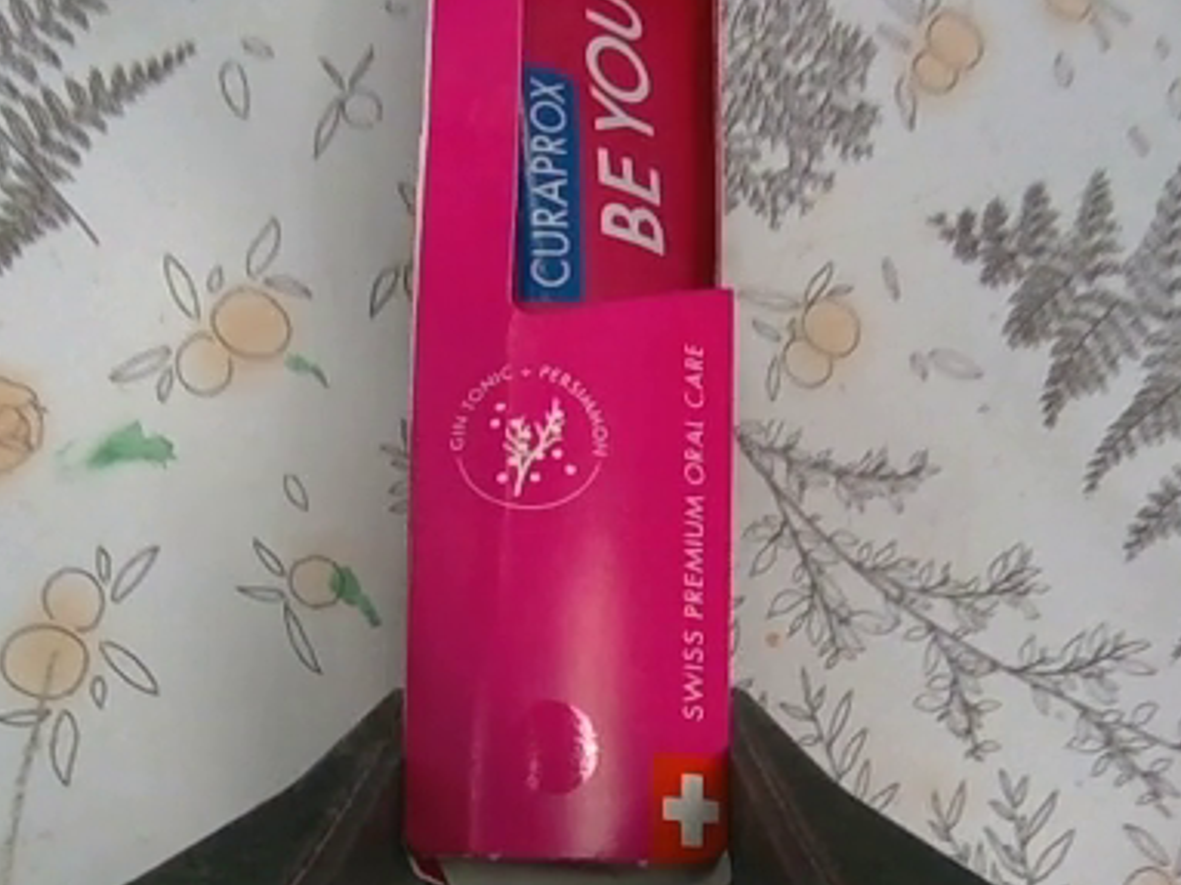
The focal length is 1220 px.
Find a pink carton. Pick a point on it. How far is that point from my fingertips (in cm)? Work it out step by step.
Where the fingertips would meet: pixel (569, 718), depth ≈ 14.9 cm
Pink carton: pixel (568, 433), depth ≈ 12.8 cm
Ahead = object depth − fingertip depth = 12.8 − 14.9 = -2.1 cm
Right of the fingertips ≈ 0.0 cm
Down from the fingertips ≈ -3.3 cm
Distance = √(ahead² + right² + down²) = √((-2.1)² + 0.0² + (-3.3)²) = 3.9 cm
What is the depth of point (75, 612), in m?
0.183
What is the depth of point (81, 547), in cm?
18.5
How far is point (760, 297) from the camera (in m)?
0.202
